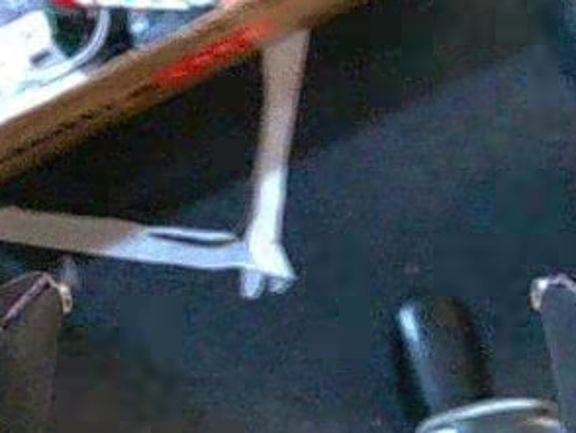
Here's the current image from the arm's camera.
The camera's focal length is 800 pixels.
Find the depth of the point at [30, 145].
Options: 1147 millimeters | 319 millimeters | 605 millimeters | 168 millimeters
605 millimeters
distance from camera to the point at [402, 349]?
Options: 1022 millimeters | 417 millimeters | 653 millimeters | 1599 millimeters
653 millimeters
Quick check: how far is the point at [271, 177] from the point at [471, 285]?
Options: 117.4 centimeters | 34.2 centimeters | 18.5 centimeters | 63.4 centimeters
18.5 centimeters
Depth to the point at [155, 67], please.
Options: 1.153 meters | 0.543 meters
0.543 meters
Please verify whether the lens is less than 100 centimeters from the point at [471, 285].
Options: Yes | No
Yes
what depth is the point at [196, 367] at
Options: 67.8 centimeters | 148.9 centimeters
67.8 centimeters
